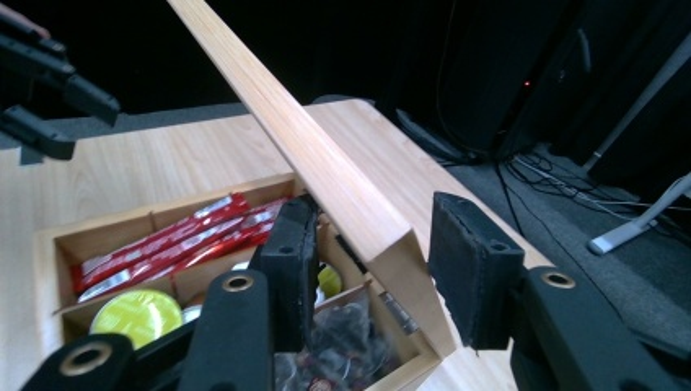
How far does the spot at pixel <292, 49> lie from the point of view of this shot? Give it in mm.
1457 mm
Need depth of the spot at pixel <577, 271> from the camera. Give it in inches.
55 in
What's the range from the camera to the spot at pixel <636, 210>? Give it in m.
1.76 m
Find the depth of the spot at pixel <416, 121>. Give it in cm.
188 cm
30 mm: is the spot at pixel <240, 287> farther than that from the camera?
Yes
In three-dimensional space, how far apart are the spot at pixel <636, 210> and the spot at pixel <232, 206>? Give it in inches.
84 in
